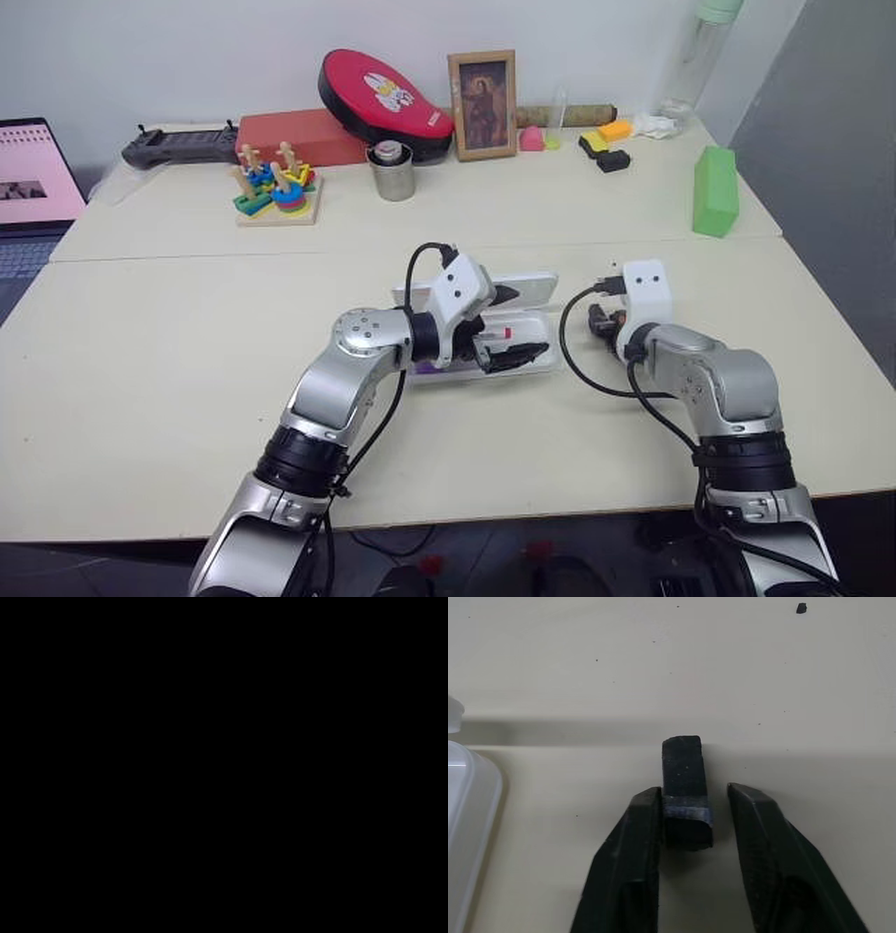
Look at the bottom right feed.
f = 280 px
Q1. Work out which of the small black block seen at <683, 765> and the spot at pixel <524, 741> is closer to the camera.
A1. The small black block seen at <683, 765> is nearer.

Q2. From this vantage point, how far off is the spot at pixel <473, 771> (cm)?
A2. That's 10 cm.

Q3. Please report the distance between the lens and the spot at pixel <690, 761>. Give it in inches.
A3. 4 in or so.

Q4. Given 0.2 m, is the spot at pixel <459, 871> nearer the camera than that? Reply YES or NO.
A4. YES

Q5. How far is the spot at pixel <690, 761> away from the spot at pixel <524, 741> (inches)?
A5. roughly 3 in

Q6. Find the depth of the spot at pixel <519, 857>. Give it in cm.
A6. It's about 10 cm away.

